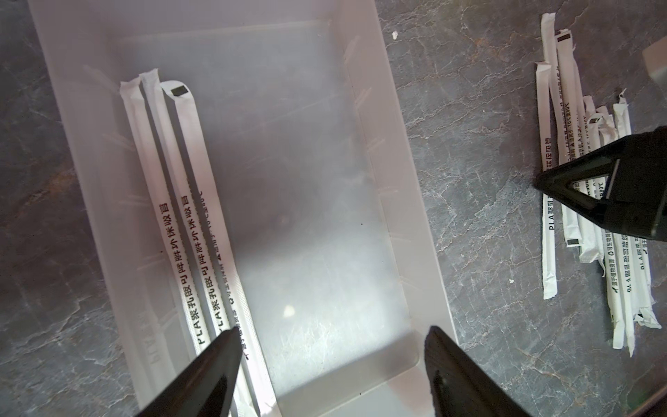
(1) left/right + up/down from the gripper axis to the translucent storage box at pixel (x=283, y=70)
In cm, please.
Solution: Left 3.6 cm; up 9.4 cm
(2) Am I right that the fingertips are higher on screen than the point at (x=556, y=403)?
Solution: Yes
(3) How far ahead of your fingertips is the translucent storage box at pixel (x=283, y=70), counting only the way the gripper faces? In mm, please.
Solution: 144 mm
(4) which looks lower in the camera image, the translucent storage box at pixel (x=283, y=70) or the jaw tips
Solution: The jaw tips
